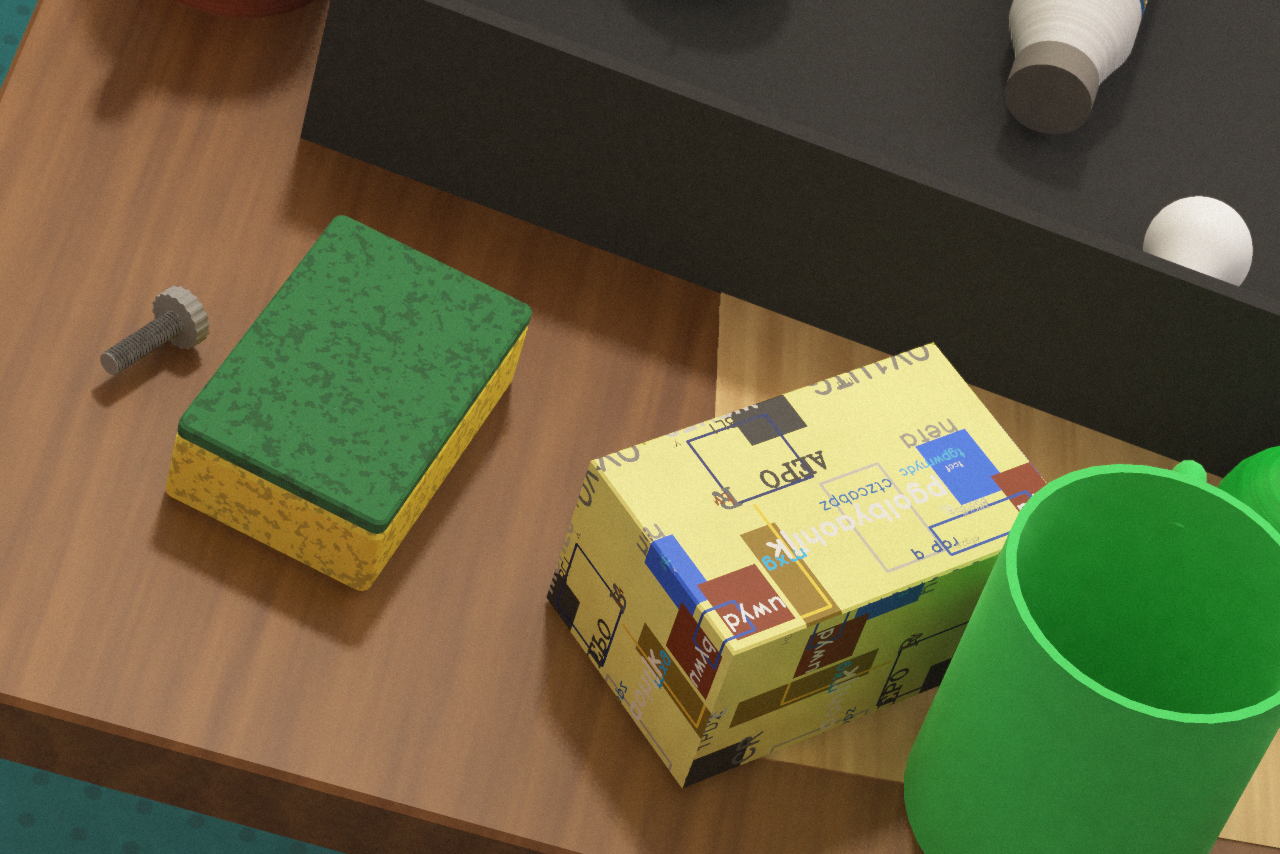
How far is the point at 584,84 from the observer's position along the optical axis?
1249mm

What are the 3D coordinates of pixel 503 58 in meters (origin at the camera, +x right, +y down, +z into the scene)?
(-0.043, -0.115, 1.251)

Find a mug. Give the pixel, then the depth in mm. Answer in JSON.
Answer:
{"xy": [1137, 626], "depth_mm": 1179}

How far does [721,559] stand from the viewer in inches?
44.56

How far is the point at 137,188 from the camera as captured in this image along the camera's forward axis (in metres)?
1.27

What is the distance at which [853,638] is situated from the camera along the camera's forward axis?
1145 millimetres

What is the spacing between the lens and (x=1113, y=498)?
3.740 feet

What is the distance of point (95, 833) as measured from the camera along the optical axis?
6.486 ft

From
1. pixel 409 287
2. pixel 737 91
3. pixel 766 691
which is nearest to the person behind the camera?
pixel 766 691

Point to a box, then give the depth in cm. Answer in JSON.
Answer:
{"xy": [790, 559], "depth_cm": 113.8}

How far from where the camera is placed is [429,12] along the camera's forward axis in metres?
1.25

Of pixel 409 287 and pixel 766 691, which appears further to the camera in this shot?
pixel 409 287

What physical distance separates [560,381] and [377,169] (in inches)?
3.99

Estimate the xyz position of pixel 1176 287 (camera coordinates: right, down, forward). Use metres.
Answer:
(0.166, -0.043, 1.238)

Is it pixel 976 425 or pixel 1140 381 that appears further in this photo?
pixel 1140 381

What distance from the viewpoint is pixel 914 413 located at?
1.19 meters

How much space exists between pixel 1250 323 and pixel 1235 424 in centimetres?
4.4

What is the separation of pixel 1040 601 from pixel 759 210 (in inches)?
6.73

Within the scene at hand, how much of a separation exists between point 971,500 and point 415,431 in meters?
0.16
